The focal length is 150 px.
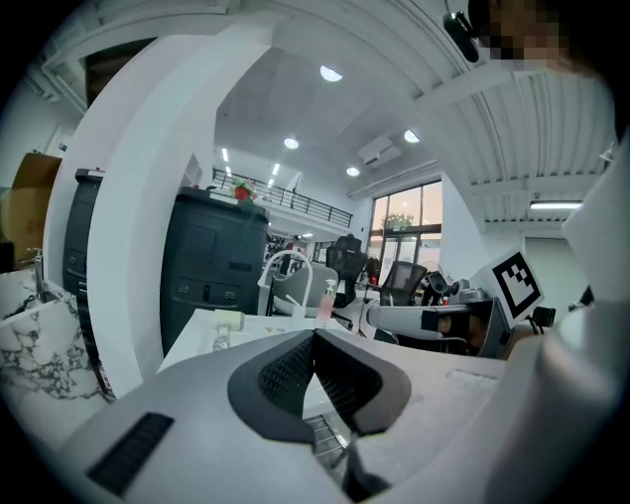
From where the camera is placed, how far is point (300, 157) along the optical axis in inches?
220.16

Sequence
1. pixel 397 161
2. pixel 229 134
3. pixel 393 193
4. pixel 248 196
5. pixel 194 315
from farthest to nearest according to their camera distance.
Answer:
pixel 393 193, pixel 397 161, pixel 229 134, pixel 248 196, pixel 194 315

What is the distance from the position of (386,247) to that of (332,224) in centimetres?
281.3

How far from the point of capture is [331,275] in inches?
36.07

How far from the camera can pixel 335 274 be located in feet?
3.029

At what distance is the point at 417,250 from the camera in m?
4.861

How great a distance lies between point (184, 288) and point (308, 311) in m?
0.760

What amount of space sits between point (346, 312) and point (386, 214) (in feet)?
19.186

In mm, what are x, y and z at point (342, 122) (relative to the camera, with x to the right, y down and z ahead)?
(882, -4133, 3848)

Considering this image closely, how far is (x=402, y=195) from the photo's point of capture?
5838mm

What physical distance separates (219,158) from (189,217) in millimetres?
5949

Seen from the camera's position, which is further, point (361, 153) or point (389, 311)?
point (361, 153)

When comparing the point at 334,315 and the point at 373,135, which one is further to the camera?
the point at 373,135

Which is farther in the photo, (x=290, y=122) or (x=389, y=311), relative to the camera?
(x=290, y=122)

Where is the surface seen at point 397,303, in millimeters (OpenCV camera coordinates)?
(984, 612, 1606)

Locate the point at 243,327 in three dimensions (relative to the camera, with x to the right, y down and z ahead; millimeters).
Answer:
(-294, 313, 543)

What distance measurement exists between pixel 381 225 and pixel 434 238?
2.690m

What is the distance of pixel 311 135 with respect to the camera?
4.534 meters

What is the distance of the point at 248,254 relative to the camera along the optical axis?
29.69 inches

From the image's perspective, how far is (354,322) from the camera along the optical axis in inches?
81.65

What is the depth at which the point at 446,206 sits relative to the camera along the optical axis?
3.618 meters

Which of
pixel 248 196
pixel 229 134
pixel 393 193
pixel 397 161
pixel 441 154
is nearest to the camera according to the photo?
pixel 248 196

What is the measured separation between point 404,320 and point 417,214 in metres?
6.437
